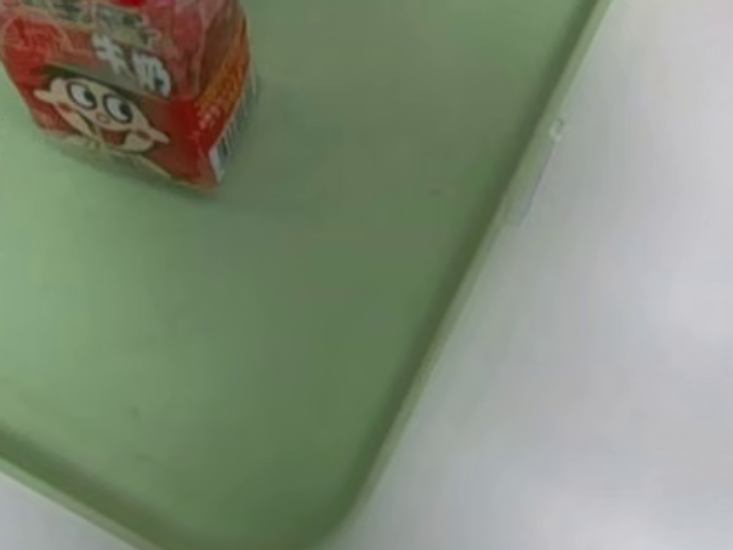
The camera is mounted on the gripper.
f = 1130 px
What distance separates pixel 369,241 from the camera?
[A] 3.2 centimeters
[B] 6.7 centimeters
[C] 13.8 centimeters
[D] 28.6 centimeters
[D] 28.6 centimeters
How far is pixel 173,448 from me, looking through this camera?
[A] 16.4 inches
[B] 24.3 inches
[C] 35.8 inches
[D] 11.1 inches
[D] 11.1 inches
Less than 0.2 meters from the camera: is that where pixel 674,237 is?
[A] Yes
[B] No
[B] No
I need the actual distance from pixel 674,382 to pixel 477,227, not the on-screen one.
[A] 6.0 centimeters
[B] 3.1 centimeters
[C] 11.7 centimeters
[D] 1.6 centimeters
[A] 6.0 centimeters
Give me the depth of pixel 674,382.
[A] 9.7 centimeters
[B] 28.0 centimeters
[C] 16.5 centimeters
[B] 28.0 centimeters
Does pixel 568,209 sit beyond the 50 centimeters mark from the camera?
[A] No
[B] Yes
[A] No
